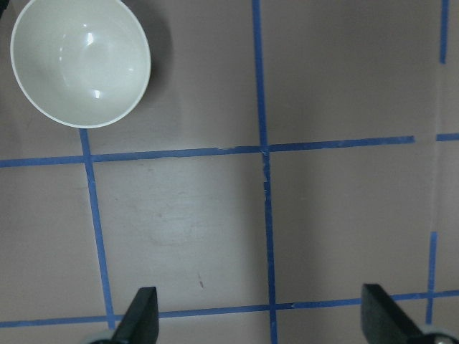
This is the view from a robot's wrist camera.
* **the bowl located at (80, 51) offset left or right of the gripper:** 20.4 centimetres to the left.
* **viewer distance to the bowl:** 41.7 centimetres.
* **Up/down to aim the jaws at the bowl (camera frame):** Up.
